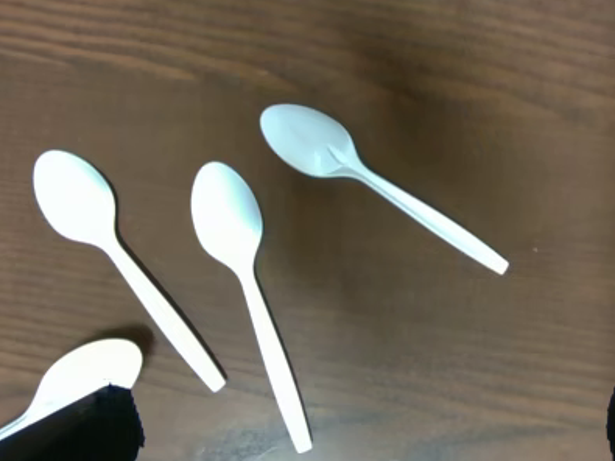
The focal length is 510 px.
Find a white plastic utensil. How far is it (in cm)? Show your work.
Pixel: (75, 197)
Edges: (44, 153), (176, 350)
Size in pixels = sqrt((176 - 44)^2 + (350 - 153)^2) = 237 px
Real size ≈ 13.7 cm
Distance from the camera = focal length * real size / size in pixels = 510 * 13.7 / 237 = 29.5 cm
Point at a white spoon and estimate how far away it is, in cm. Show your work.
Pixel: (228, 220)
Edges: (211, 162), (286, 427)
Size in pixels = sqrt((286 - 211)^2 + (427 - 162)^2) = 275 px
Real size ≈ 15.4 cm
Distance from the camera = focal length * real size / size in pixels = 510 * 15.4 / 275 = 28.6 cm
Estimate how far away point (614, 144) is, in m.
0.31
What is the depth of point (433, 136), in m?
0.30
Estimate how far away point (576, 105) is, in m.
0.31
